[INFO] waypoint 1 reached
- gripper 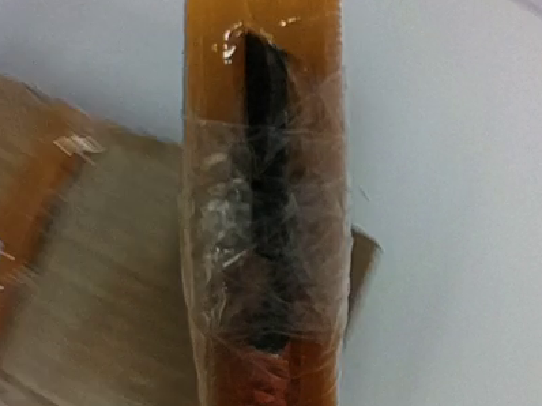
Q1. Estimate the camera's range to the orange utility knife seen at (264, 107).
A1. It's about 6.3 centimetres away.

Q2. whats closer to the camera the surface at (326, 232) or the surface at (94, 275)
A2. The surface at (326, 232) is in front.

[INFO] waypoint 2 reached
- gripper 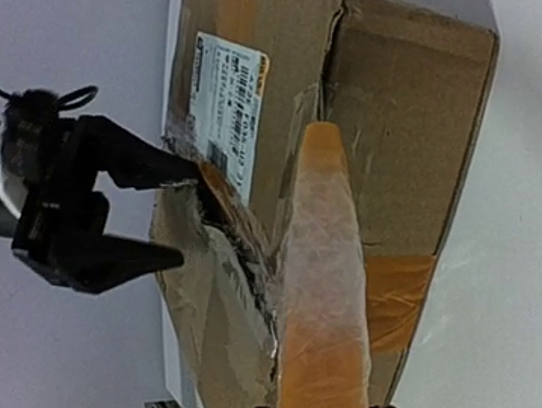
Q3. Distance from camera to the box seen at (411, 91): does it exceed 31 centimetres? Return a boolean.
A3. False

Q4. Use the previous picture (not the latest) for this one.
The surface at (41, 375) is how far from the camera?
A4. Maybe 16.0 centimetres.

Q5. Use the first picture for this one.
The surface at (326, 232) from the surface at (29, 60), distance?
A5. Somewhere around 29.6 centimetres.

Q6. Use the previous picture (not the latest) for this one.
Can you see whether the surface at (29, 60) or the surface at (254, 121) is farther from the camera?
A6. My answer is the surface at (29, 60).

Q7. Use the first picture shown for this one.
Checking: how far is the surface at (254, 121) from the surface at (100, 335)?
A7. My estimate is 13.6 centimetres.

